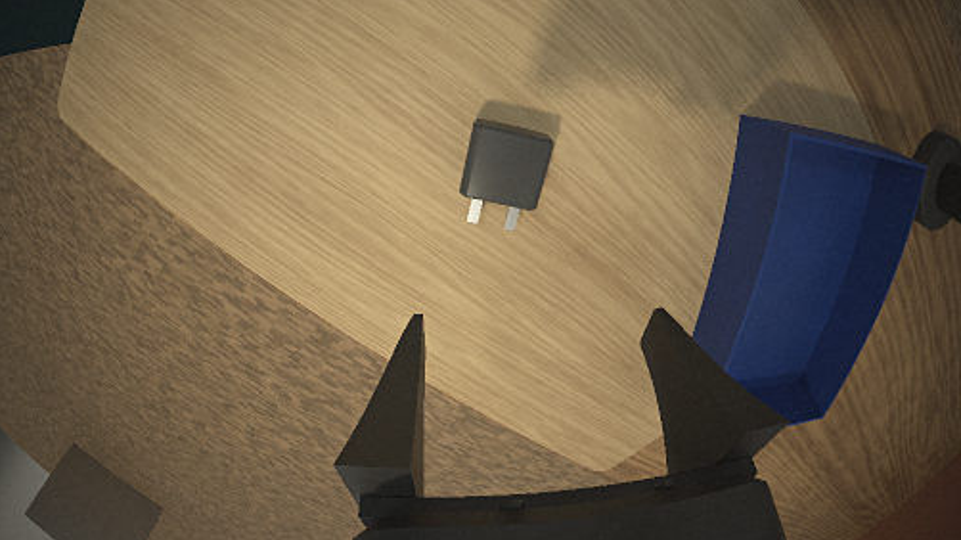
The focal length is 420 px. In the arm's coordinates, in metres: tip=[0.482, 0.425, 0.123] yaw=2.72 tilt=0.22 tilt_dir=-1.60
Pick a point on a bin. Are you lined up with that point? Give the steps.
Bin: pixel (806, 263)
Going straight down, the gripper lands at: (518, 205)
Offset right in the image ≈ 0.238 m
Offset up in the image ≈ -0.038 m
Image right, in the arm's axes = (cos(yaw), sin(yaw)) = (cos(2.72), sin(2.72)) = (-0.912, 0.409)
Image up, in the arm's axes = (-sin(yaw), cos(yaw)) = (-0.409, -0.912)
Move = offset right · image right + offset up · image up = 0.238 · (-0.912, 0.409) + (-0.038) · (-0.409, -0.912) = (-0.202, 0.132) m
Goal = tip + move = (0.482, 0.425) + (-0.202, 0.132) = (0.280, 0.557) m
Distance to move = √((-0.202)² + 0.132²) = 0.241 m
Lined up (within 0.02 m)? 0.241 ≥ 0.02, so no
